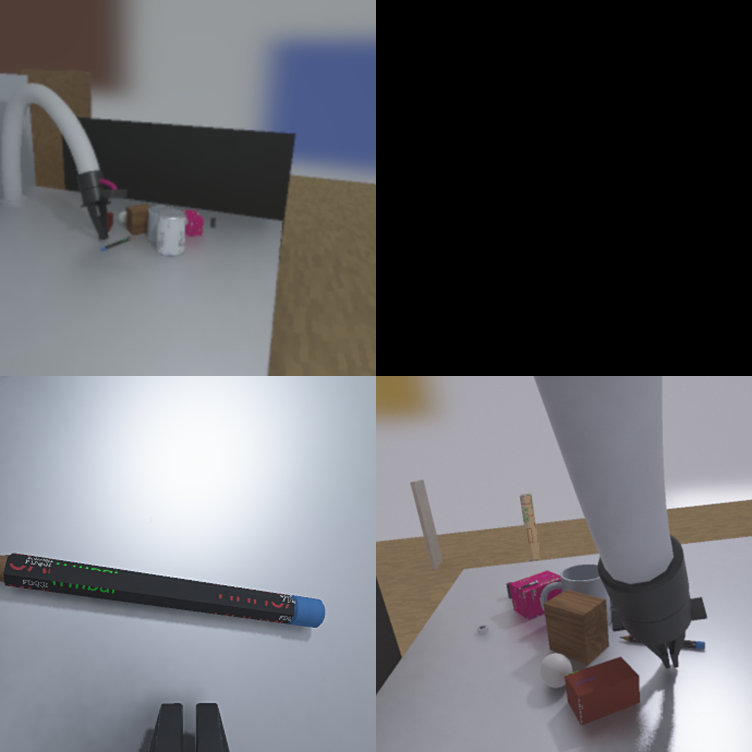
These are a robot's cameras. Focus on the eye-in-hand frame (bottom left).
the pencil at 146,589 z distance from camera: 11.9 cm.
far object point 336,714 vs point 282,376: Point 282,376.
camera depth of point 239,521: 14.2 cm.
